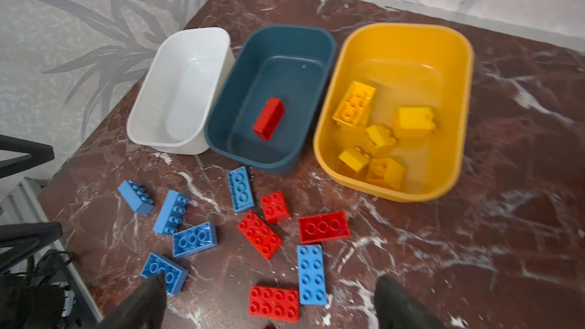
How far must the arm move sideways so the gripper is aligned with the yellow container at pixel (411,60)? [centimeters] -> right 24.0
Based on this wrist cam shot, is the blue brick at pixel (309,252) left of where the TCP is now? True or false? -> False.
how much left or right till im lined up with the dark teal container at pixel (284,63)
[centimeters] -> right 3.9
if the hand moves 34 centimetres straight ahead, does it still fall short of the dark teal container at pixel (284,63)
True or false? -> True.
